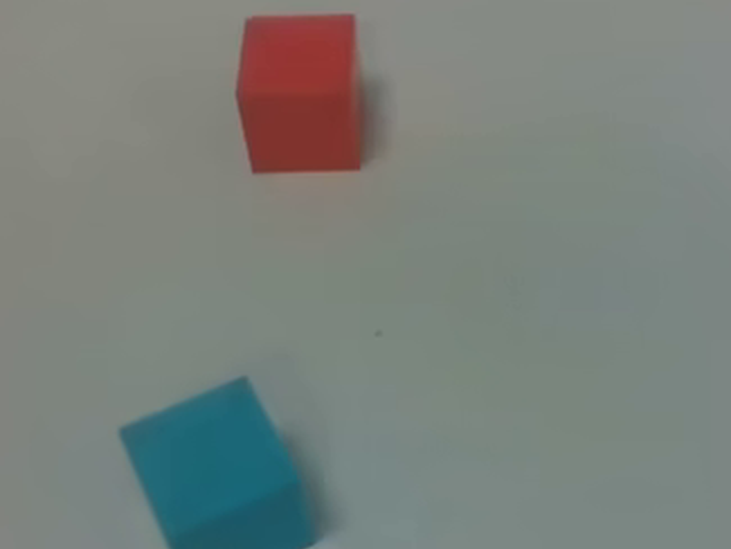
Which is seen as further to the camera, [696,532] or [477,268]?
[477,268]

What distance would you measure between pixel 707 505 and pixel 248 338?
15.9cm

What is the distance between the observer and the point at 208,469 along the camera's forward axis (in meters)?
0.38

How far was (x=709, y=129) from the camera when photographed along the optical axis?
0.52 metres

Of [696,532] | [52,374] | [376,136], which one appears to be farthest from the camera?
[376,136]

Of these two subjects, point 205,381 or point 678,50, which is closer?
point 205,381

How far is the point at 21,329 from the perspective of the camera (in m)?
0.47

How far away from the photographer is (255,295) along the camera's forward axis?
47.3 centimetres

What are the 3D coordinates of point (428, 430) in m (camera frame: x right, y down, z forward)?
(0.020, 0.049, 0.429)

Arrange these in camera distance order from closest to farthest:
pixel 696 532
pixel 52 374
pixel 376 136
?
pixel 696 532 → pixel 52 374 → pixel 376 136

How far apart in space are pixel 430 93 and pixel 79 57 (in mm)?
144

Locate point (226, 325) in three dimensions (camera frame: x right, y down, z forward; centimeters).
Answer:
(-4.7, 1.7, 46.4)

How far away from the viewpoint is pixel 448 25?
569 mm

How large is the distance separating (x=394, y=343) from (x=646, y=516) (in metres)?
0.10

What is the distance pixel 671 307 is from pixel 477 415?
8.0 centimetres

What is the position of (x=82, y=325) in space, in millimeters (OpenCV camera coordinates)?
(-96, 17, 468)

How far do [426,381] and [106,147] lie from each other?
0.17 m

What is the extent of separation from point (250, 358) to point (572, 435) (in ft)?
0.36

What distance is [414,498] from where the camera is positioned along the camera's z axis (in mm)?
412

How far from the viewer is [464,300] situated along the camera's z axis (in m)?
0.47

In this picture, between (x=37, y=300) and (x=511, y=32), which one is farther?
(x=511, y=32)

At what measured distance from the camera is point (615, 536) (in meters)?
0.40

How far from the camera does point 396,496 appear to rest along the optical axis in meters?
0.41
